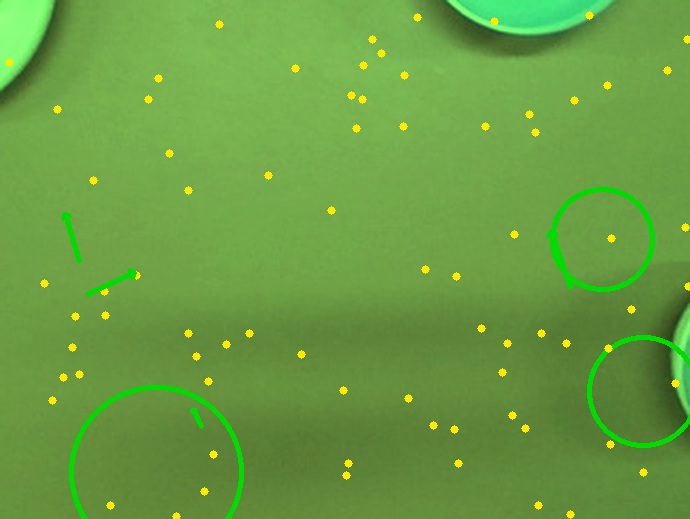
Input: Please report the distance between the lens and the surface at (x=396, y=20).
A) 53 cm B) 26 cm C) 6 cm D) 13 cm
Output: A
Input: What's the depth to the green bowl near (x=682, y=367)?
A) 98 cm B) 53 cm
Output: B
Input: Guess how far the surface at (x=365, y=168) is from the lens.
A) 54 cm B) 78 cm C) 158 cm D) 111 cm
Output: A
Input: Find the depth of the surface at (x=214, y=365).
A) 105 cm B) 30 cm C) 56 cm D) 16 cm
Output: C
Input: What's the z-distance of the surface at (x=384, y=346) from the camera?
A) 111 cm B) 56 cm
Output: B
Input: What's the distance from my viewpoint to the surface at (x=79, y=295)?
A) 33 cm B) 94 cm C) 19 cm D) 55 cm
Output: D
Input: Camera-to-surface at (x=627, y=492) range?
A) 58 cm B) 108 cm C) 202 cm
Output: A
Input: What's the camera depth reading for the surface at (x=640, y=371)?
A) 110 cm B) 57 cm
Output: B
